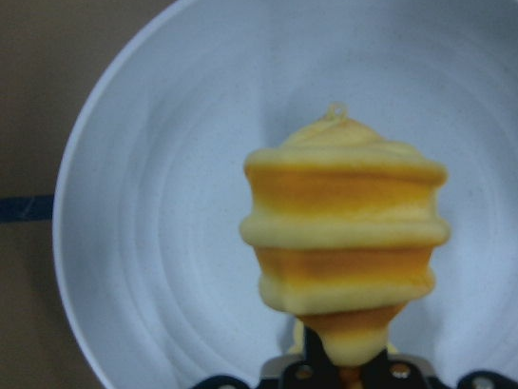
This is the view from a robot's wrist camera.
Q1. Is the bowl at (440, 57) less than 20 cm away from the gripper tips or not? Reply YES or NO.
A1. YES

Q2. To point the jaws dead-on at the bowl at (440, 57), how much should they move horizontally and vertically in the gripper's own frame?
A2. right 3.6 cm; up 10.0 cm

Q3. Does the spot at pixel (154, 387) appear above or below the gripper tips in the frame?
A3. below

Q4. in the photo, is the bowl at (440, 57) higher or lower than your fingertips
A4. higher

